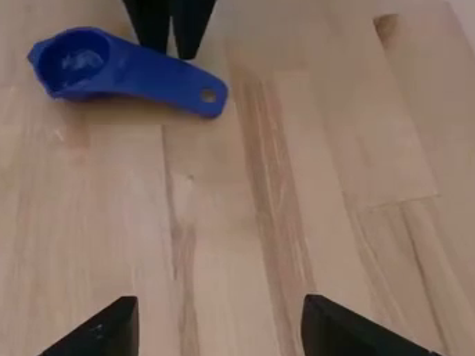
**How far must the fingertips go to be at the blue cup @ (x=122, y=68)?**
The blue cup @ (x=122, y=68) sits 20.5 centimetres from the gripper's fingertips.

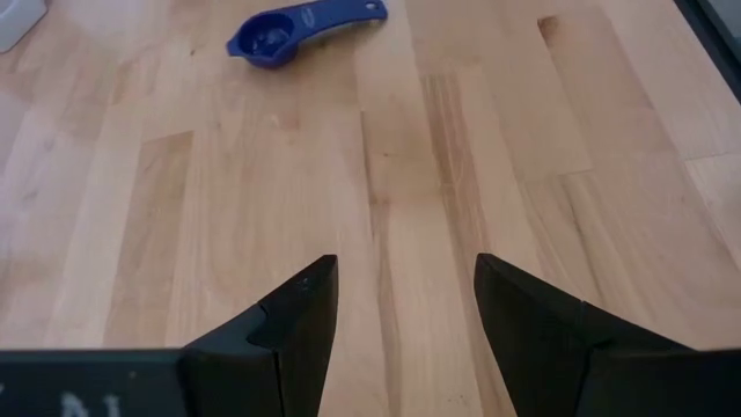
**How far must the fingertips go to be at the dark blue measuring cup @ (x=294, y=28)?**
The dark blue measuring cup @ (x=294, y=28) sits 25.0 centimetres from the gripper's fingertips.

